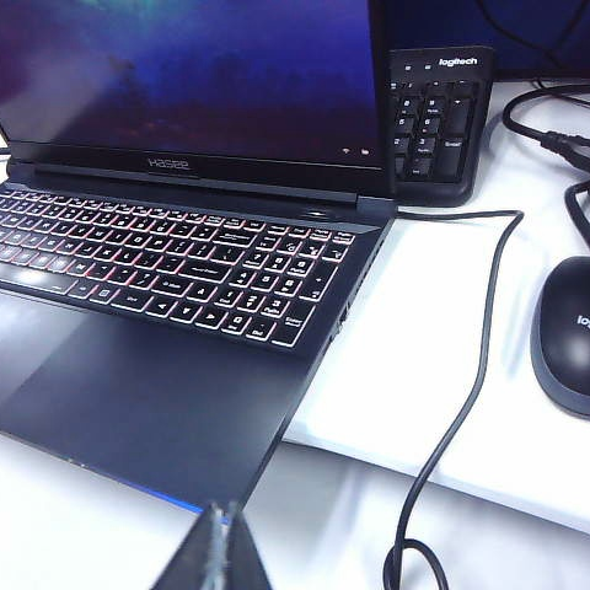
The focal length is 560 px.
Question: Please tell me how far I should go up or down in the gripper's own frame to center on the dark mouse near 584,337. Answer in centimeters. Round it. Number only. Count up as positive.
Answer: -6

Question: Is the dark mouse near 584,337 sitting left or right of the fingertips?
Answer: right

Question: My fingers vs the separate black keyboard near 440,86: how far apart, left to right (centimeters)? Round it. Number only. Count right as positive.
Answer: 13

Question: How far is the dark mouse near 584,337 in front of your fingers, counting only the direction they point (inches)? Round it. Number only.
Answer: 6

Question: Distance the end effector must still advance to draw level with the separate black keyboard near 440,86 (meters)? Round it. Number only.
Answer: 0.39

